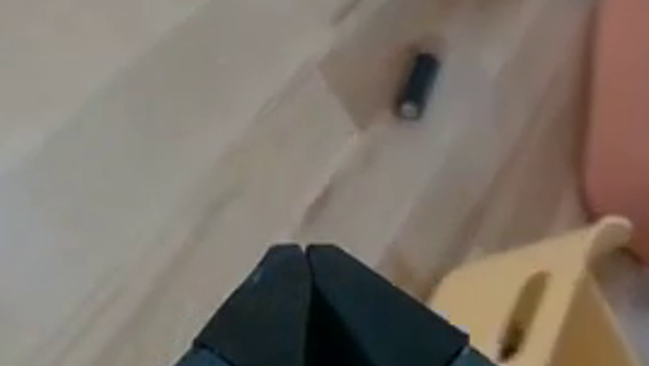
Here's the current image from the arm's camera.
1. Give the 3D distance separating the surface at (609, 284) and the surface at (141, 330). Give it in cm.
34.0 cm.
2. Out of the surface at (570, 119) and the surface at (531, 304), which one is the farther away?
The surface at (570, 119).
3. Which is at less depth: the surface at (136, 229) or the surface at (609, 284)?
The surface at (136, 229).
4. How far does the camera sit from the surface at (42, 277)? Give it in cm.
23.4 cm.
5. Check whether the distance from the camera to the surface at (141, 330) exceeds 10 cm. (yes/no)
Yes.
